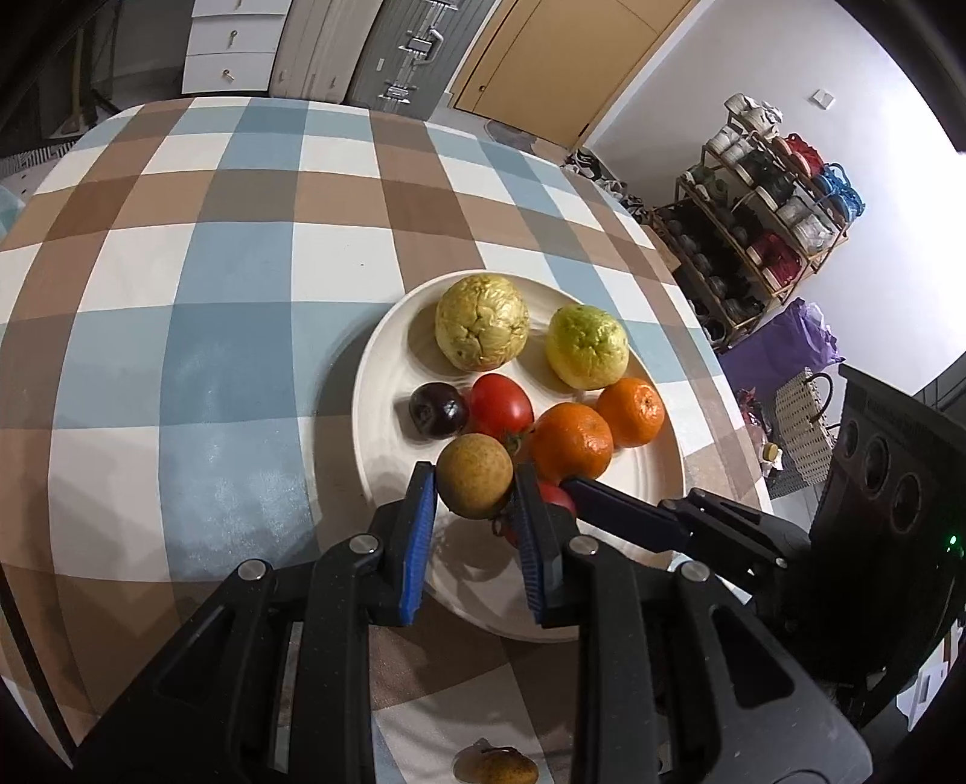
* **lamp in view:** no
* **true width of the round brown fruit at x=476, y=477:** 2.3 cm
